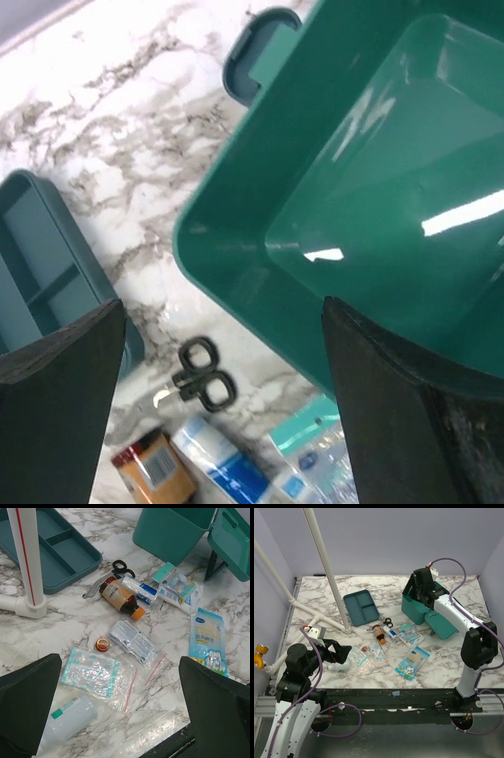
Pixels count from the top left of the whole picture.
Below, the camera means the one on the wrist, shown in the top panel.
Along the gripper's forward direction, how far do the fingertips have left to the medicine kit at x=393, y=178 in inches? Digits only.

5.5

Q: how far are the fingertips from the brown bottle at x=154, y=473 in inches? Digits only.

9.0

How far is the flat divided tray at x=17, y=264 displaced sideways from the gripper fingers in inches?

left: 8.2

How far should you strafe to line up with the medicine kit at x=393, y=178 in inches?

right: 4.5

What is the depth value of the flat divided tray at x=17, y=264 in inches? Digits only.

15.6

